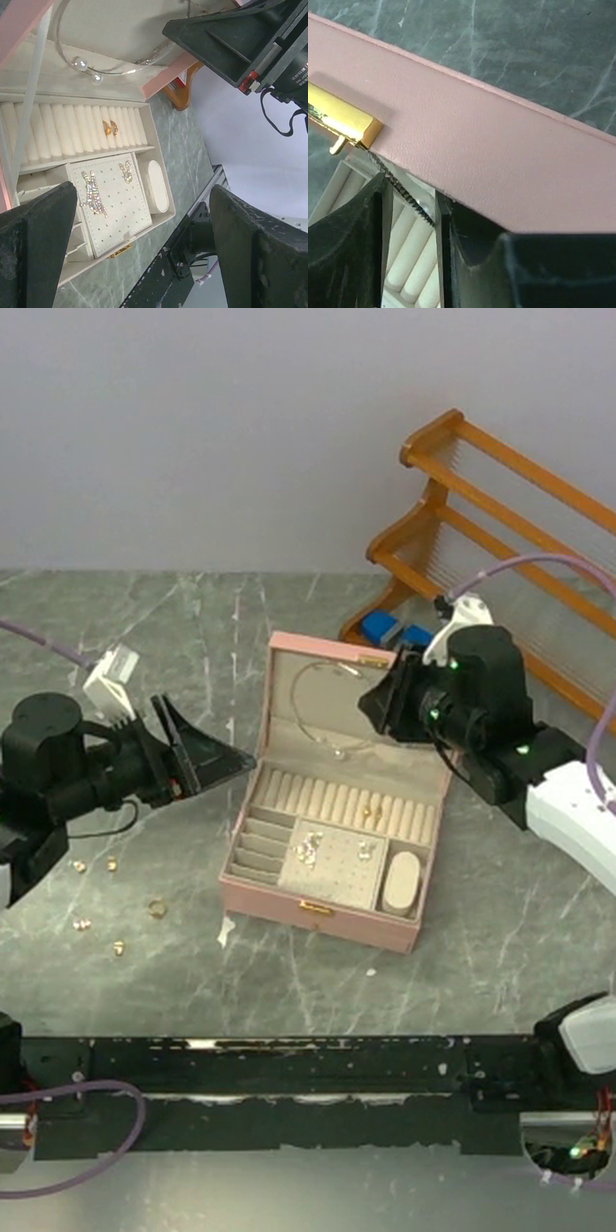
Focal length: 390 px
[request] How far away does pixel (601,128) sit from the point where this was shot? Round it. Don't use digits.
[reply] thirty-one centimetres
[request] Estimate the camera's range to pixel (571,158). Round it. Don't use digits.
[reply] ten centimetres
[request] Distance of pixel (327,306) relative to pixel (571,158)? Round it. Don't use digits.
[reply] six centimetres
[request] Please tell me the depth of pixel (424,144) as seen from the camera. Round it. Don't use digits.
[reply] eleven centimetres
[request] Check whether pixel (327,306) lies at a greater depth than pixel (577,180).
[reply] nope
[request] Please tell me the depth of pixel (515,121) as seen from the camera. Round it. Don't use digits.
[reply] ten centimetres
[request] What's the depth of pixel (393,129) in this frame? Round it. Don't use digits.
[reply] eleven centimetres
